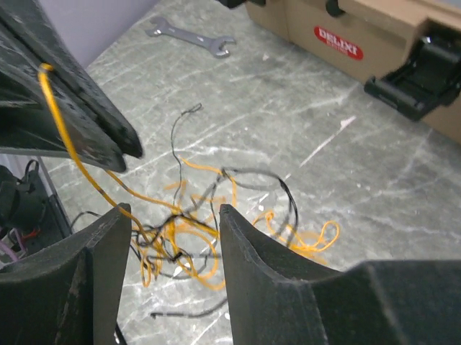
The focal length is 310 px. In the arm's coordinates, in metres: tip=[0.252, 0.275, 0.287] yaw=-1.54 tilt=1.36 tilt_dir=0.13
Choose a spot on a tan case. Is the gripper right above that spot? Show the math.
Tan case: pixel (401, 21)
Going straight down, the gripper lands at: (173, 210)
Offset right in the image ≈ 0.158 m
Offset up in the image ≈ 0.181 m
Image right, in the arm's axes = (cos(yaw), sin(yaw)) = (cos(-1.54), sin(-1.54)) = (0.031, -1.000)
Image up, in the arm's axes = (-sin(yaw), cos(yaw)) = (1.000, 0.031)
Move = offset right × image right + offset up × image up = 0.158 × (0.031, -1.000) + 0.181 × (1.000, 0.031) = (0.186, -0.152) m
Target = tip + move = (0.252, 0.275) + (0.186, -0.152) = (0.438, 0.123) m
Distance to move = √(0.186² + (-0.152)²) = 0.240 m
Lined up (within 0.02 m)? 0.240 ≥ 0.02, so no
